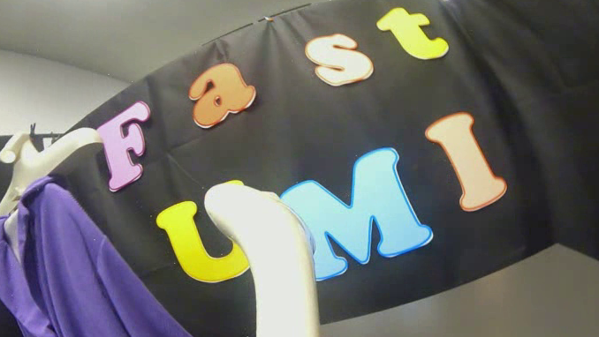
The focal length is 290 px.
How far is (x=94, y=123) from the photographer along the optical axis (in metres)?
0.956

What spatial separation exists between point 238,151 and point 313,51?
1.469 feet

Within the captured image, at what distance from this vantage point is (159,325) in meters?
0.272

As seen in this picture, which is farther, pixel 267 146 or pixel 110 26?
pixel 110 26

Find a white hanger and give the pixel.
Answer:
[41, 158]

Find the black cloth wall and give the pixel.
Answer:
(559, 153)

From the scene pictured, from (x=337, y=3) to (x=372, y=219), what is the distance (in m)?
0.904

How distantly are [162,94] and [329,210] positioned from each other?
2.462ft

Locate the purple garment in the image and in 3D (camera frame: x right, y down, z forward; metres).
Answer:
(82, 303), at (-0.264, 0.172, 0.239)

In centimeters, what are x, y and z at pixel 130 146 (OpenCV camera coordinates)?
(-59.4, -11.7, 90.8)

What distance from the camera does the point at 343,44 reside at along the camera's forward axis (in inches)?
34.30

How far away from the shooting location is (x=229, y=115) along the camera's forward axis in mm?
886

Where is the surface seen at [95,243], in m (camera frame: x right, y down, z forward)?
(-0.248, 0.092, 0.278)

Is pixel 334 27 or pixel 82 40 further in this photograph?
pixel 82 40

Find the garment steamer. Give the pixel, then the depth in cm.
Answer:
(284, 312), 10.7 cm

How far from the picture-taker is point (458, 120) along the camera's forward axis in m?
0.736

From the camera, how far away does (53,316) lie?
23.4 cm

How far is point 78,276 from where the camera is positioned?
0.248m

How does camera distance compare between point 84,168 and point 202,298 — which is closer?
point 202,298

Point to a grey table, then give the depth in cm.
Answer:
[507, 330], 24.8 cm

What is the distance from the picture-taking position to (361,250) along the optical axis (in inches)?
28.65

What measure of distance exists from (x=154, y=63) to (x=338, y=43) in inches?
107.28
